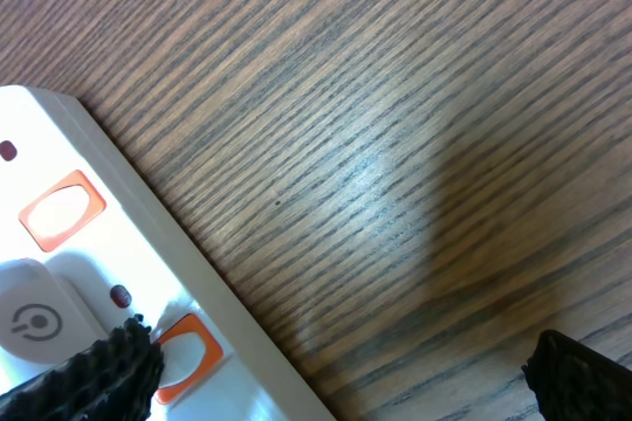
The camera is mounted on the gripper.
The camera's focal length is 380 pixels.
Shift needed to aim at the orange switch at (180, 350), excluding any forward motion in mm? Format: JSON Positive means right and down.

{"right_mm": -48, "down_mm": 9}

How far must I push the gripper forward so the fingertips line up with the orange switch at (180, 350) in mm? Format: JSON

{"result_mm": 8}

